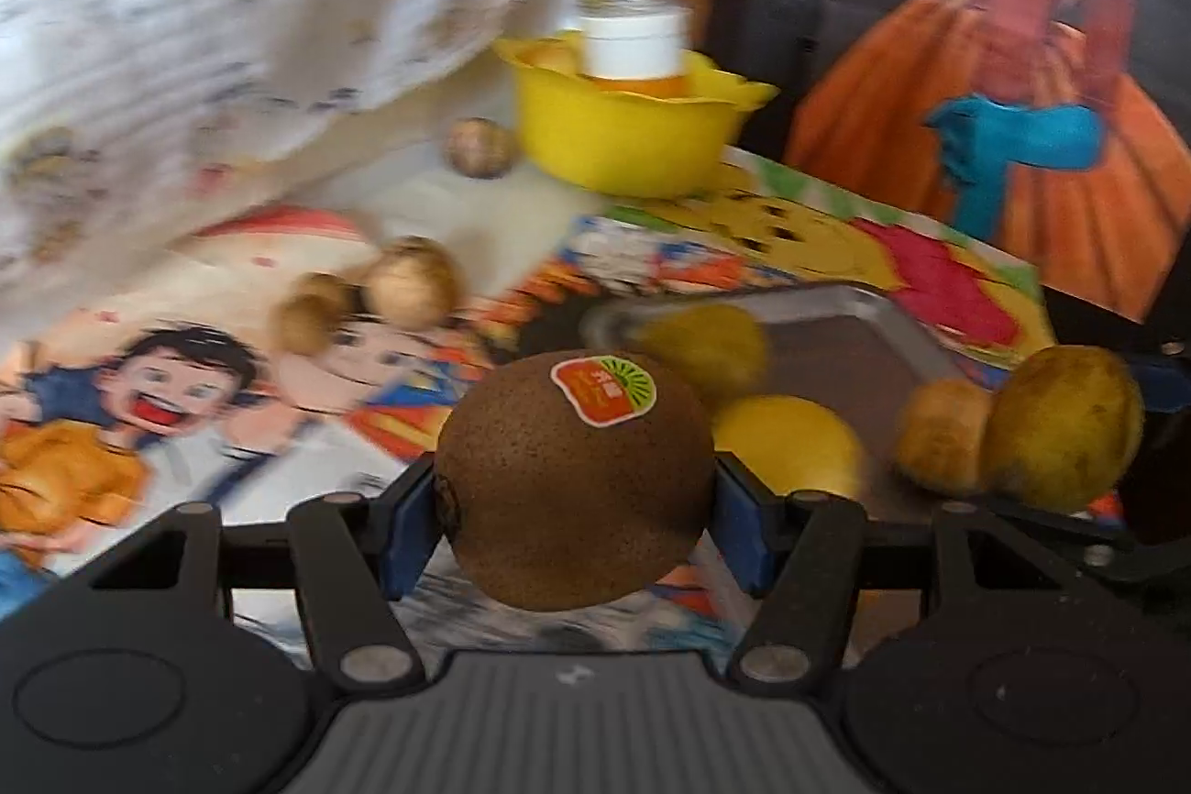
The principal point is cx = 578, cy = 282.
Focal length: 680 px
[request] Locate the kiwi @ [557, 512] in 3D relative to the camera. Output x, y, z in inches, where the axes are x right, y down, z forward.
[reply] (-0.1, 1.5, 4.8)
